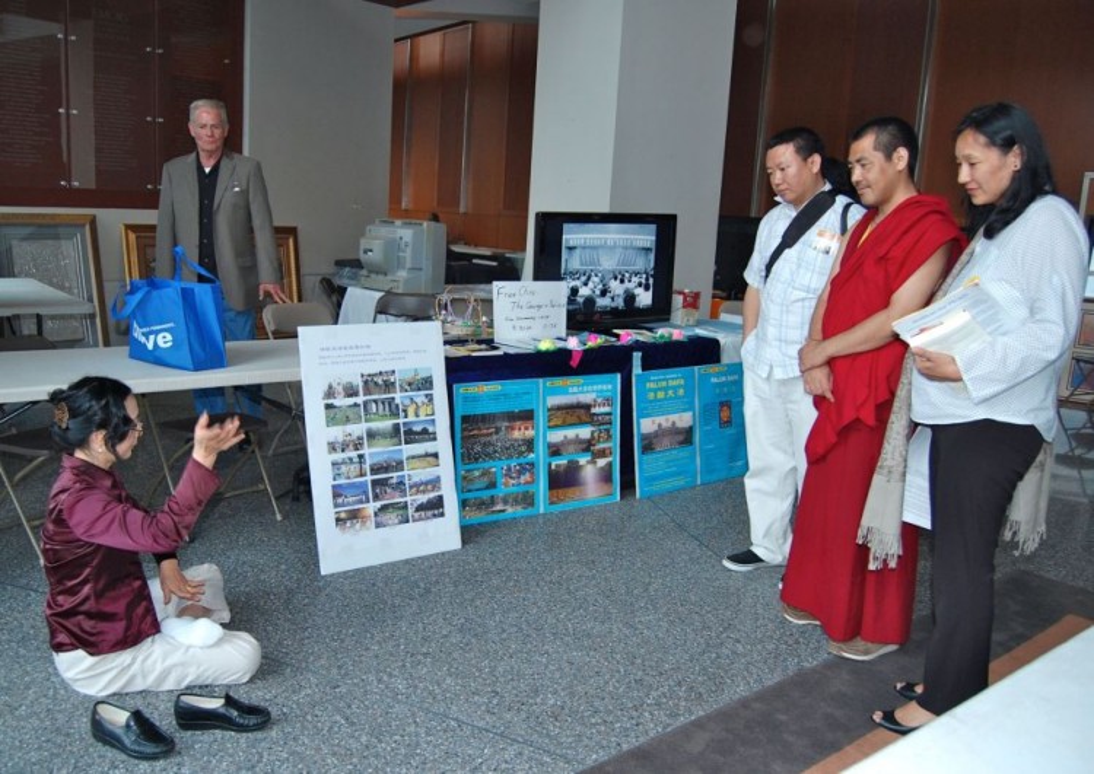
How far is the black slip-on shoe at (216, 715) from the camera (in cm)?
226.4
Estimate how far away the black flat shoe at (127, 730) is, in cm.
216.6
